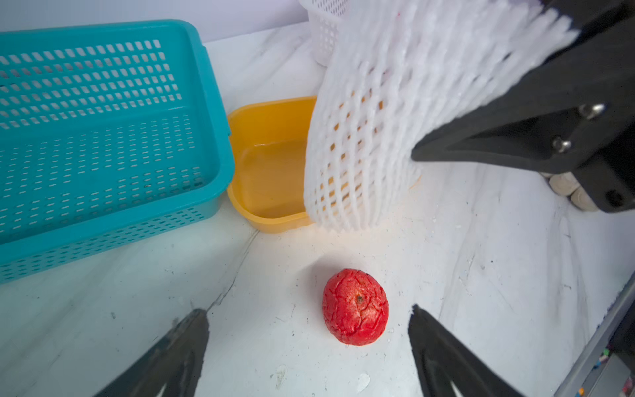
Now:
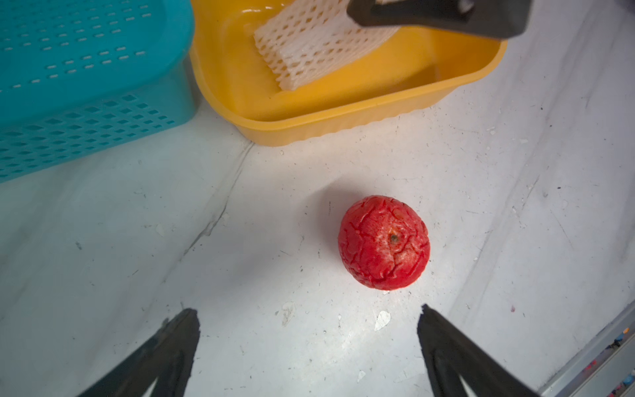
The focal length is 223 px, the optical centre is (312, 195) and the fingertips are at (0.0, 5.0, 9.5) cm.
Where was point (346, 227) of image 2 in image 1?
[326, 293]
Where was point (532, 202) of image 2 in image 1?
[474, 273]
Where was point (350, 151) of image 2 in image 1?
[330, 236]
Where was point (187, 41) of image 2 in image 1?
[232, 178]
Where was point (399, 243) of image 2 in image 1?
[364, 302]
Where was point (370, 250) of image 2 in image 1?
[343, 308]
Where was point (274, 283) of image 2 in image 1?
[270, 346]
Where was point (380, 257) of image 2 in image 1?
[350, 314]
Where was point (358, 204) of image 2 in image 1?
[335, 275]
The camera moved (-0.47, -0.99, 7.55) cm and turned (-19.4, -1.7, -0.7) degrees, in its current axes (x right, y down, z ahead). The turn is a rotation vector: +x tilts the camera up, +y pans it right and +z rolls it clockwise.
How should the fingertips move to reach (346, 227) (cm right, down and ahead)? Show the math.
In image 1: (326, 293)
Lens distortion: small
Without the rotation = (326, 293) rotated by (19.4, 1.7, 0.7) degrees = (331, 212)
Parallax in x = 331 − 346 = -15 px
Pixels from centre = 331 − 312 = 19 px
Depth = (focal length × move right − pixels from centre × move ahead) ÷ parallax = (223 × (-0.47) − 19 × 7.55) ÷ (-15) = (-104.81 − 143.45) ÷ (-15) = -248.26 ÷ (-15) = 16.6 cm
Right of the camera ≈ 2.6 cm
Down from the camera ≈ 2.2 cm
From the fingertips = (right, down, depth) − fingertips = (2.6, 2.2, 16.6) − (0.0, 5.0, 9.5) = (2.6, -2.8, 7.1) cm
Between the fingers? no
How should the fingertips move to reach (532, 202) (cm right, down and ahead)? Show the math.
In image 1: (474, 273)
Lens distortion: small
Without the rotation = (474, 273) rotated by (19.4, 1.7, 0.7) degrees = (474, 197)
Parallax in x = 474 − 532 = -58 px
Pixels from centre = 474 − 312 = 162 px
Depth = (focal length × move right − pixels from centre × move ahead) ÷ parallax = (223 × (-0.47) − 162 × 7.55) ÷ (-58) = (-104.81 − 1223.1) ÷ (-58) = -1327.91 ÷ (-58) = 22.9 cm
Right of the camera = (x − centre x) × depth ÷ focal length = (532 − 312) × 22.9 ÷ 223 = 22.6 cm
Down from the camera = (y − centre y) × depth ÷ focal length = (202 − 195) × 22.9 ÷ 223 = 0.7 cm
From the fingertips = (right, down, depth) − fingertips = (22.6, 0.7, 22.9) − (0.0, 5.0, 9.5) = (22.6, -4.3, 13.4) cm
Between the fingers? no
